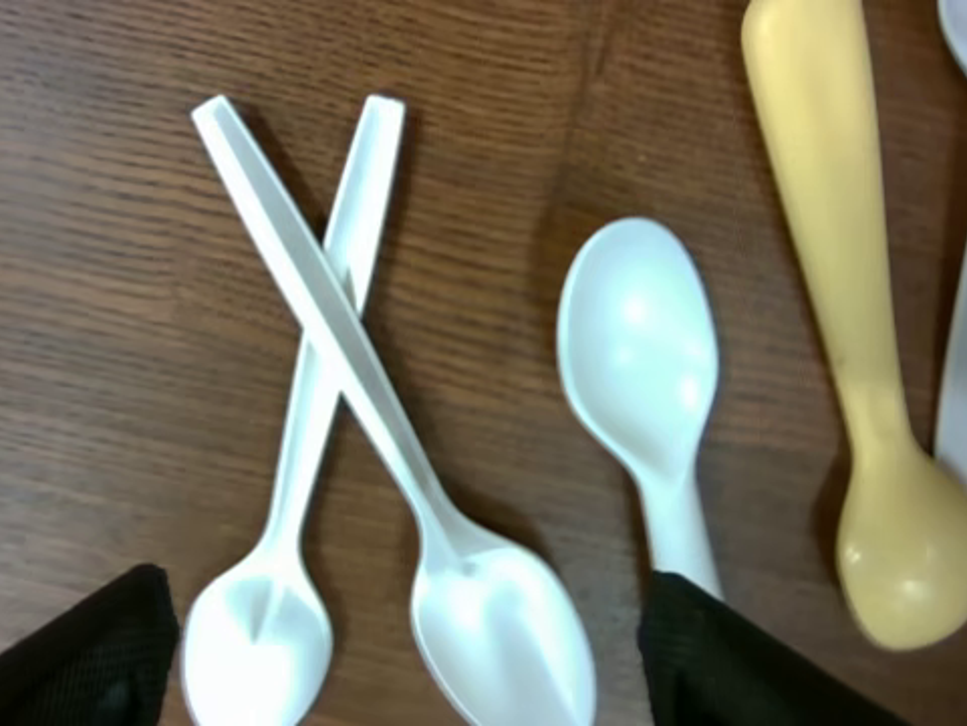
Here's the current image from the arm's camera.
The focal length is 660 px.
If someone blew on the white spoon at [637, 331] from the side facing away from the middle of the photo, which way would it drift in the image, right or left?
left

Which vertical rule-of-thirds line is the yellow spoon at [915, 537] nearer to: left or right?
right

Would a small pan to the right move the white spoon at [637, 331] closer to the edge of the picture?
no

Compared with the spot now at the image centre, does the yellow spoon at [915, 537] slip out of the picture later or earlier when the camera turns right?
later

